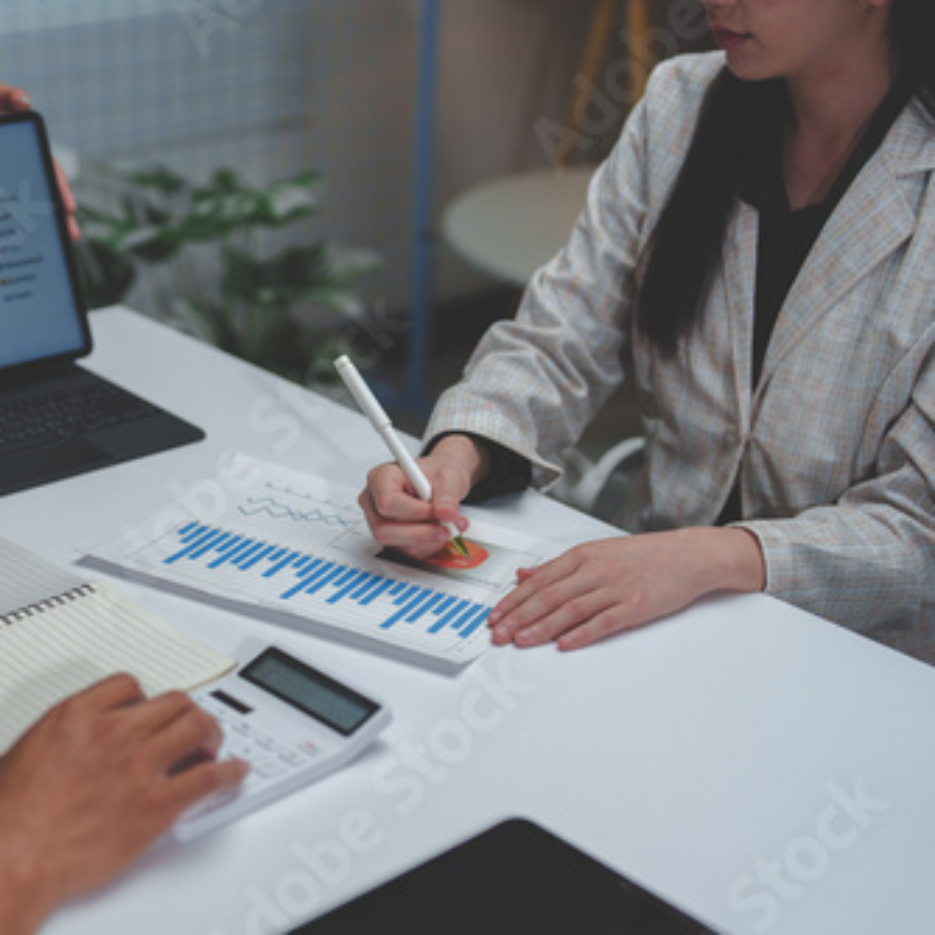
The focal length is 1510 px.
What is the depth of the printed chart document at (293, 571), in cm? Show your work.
Edges: (121, 533), (491, 642)
True span ≈ 32.1 cm
Span in the image = sqrt((491 - 121)^2 + (642 - 533)^2) = 386 px
Depth = focal length * true span / span in the image = 1510 * 32.1 / 386 = 125.6 cm
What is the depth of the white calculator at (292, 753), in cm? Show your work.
Edges: (173, 830), (390, 721)
True span ≈ 16.4 cm
Span in the image = sqrt((390 - 173)^2 + (830 - 721)^2) = 243 px
Depth = focal length * true span / span in the image = 1510 * 16.4 / 243 = 101.9 cm
